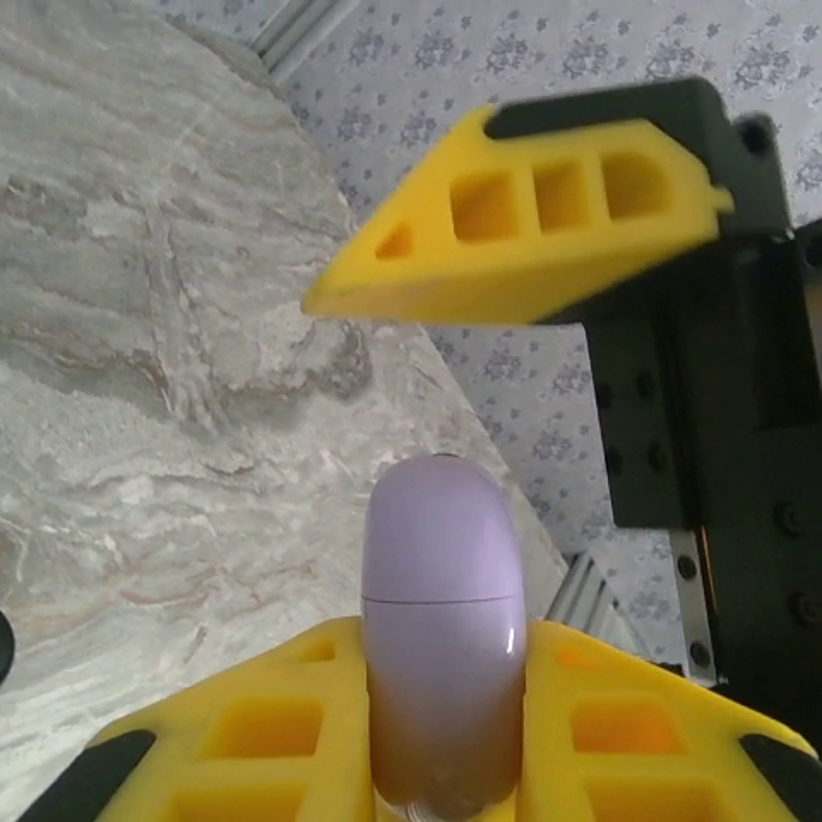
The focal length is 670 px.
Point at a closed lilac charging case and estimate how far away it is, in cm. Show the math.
Location: (444, 583)
Endpoints: (363, 637), (526, 637)
Apparent span = 526 - 363 = 163 px
Physical span ~ 1.7 cm
Depth = focal length * physical span / apparent span = 670 * 1.7 / 163 = 7.0 cm
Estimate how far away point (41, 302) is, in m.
0.387
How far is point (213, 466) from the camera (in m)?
0.434
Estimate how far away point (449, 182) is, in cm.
11.0
